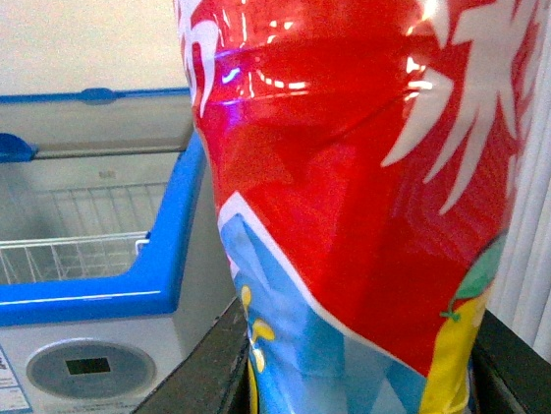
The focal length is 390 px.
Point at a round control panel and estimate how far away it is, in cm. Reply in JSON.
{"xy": [88, 366], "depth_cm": 37.6}
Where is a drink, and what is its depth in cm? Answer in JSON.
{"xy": [364, 162], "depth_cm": 5.5}
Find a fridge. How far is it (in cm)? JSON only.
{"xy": [97, 280], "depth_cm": 36.2}
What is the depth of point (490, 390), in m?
0.068
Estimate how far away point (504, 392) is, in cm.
6.3
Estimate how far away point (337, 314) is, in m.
0.059
